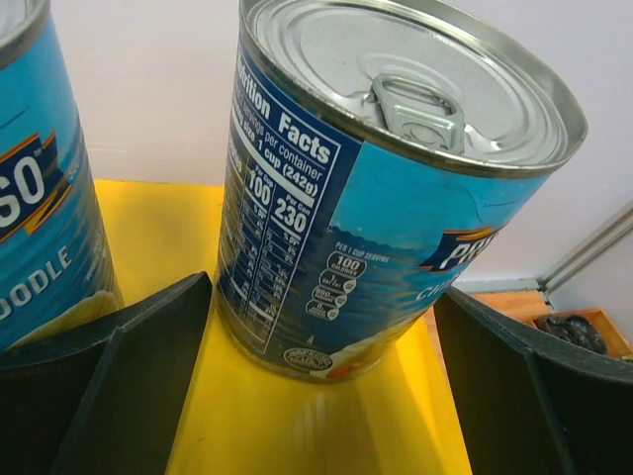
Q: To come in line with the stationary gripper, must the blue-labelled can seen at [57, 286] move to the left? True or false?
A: false
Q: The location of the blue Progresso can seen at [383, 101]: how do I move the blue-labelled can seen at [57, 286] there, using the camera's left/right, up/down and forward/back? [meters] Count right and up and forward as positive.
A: +0.070, +0.037, -0.009
